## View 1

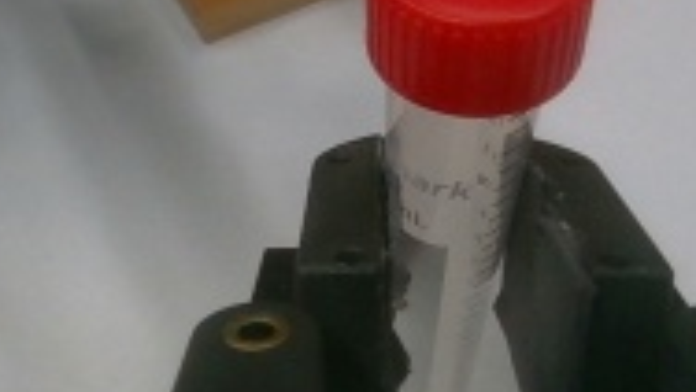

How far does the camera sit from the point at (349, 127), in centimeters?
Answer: 26.4
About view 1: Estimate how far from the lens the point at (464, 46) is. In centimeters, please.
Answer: 6.4
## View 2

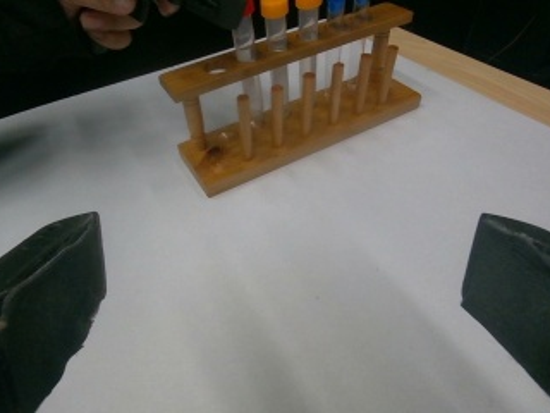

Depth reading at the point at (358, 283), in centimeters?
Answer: 25.5
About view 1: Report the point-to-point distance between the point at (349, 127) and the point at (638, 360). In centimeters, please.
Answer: 19.5
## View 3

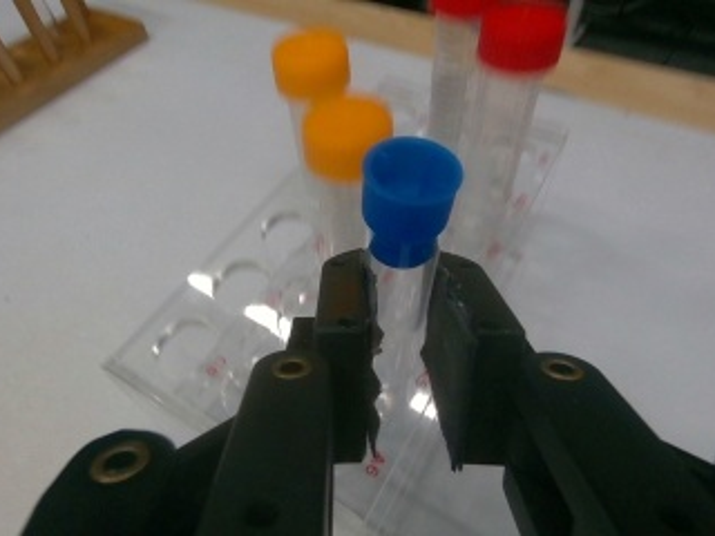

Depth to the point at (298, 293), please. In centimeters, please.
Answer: 14.4
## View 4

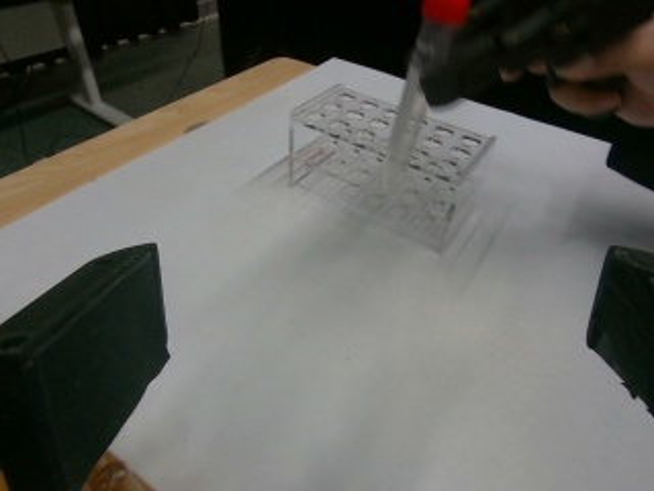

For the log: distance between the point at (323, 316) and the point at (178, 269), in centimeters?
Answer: 11.5
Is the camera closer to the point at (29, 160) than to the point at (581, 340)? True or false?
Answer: False
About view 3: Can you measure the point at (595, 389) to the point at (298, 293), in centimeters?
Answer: 9.3
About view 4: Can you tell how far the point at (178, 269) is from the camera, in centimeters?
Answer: 33.3
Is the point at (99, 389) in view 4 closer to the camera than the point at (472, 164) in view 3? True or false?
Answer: True
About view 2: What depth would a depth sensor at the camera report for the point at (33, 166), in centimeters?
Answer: 34.8
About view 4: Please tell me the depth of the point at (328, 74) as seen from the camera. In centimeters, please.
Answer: 61.2
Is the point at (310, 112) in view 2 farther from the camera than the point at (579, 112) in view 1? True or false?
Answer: True
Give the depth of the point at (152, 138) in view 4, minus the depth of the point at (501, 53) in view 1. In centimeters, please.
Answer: 43.8
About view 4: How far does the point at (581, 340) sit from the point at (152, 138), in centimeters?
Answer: 46.2
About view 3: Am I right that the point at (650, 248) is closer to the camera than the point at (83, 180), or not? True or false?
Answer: True
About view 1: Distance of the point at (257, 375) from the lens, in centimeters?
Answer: 6.6
